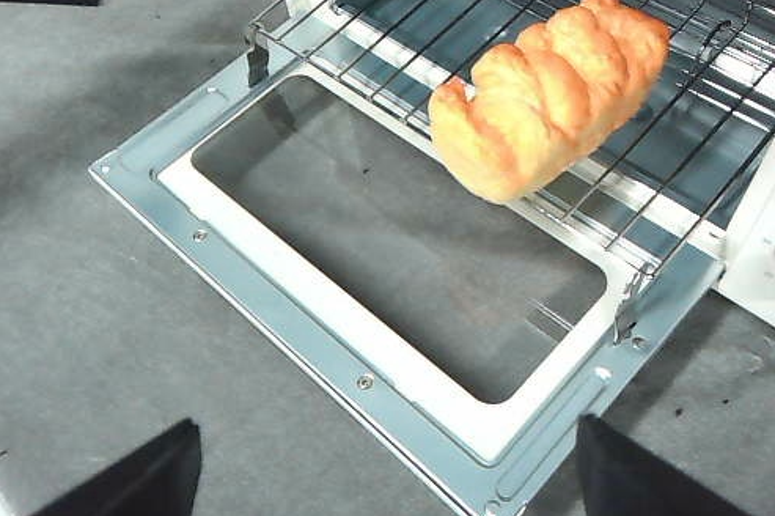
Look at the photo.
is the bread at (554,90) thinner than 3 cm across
No.

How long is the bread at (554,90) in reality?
About 10.4 cm.

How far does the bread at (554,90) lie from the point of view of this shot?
About 28.7 cm.

